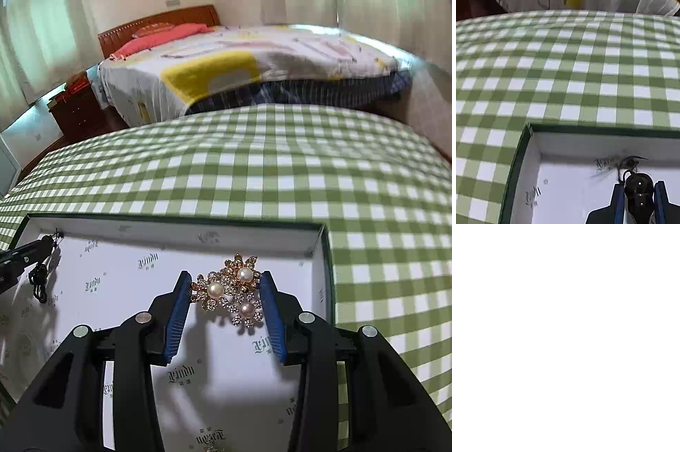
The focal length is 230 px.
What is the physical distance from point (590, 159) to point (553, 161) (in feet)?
0.083

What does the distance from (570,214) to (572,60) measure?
147mm

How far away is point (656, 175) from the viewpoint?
13.3cm

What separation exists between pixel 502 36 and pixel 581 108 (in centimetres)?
16.0

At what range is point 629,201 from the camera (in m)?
0.113

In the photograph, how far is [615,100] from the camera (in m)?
0.181

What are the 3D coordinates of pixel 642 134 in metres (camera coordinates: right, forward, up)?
(0.042, 0.121, -0.013)

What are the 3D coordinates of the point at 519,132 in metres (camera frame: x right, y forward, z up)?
(-0.039, 0.173, -0.015)

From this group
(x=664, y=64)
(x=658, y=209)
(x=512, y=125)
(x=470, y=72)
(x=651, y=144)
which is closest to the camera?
(x=658, y=209)

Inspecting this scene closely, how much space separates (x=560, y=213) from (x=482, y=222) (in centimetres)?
5.7

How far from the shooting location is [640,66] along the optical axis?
206 mm

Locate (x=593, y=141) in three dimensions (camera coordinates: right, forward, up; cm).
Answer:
(1.5, 12.9, -1.7)

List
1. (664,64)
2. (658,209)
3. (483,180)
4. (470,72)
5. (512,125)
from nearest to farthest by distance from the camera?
1. (658,209)
2. (483,180)
3. (512,125)
4. (664,64)
5. (470,72)

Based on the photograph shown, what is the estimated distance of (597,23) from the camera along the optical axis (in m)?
0.270

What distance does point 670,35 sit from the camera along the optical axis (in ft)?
0.850

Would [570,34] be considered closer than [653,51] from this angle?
No

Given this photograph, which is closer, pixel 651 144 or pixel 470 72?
pixel 651 144

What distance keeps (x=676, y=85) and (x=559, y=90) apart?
10.4 cm

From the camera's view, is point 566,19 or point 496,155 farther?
point 566,19

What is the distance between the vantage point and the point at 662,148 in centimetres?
12.4

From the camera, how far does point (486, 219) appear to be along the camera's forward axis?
0.132m

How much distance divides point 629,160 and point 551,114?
73 mm

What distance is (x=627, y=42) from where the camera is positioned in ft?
0.782
